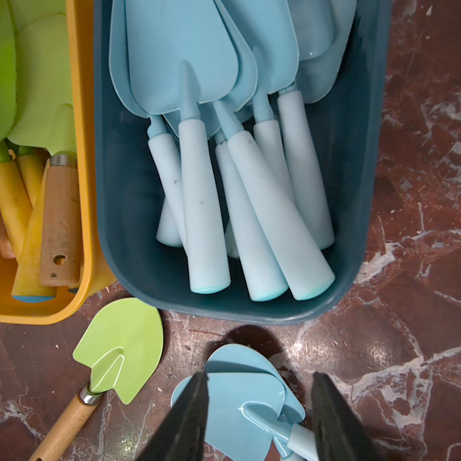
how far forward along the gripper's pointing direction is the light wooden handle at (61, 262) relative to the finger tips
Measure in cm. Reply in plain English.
9.1 cm forward.
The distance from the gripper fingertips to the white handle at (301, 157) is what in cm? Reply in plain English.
It's 13.0 cm.
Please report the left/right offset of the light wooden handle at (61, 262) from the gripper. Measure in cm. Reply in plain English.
Roughly 14.0 cm to the left for the light wooden handle at (61, 262).
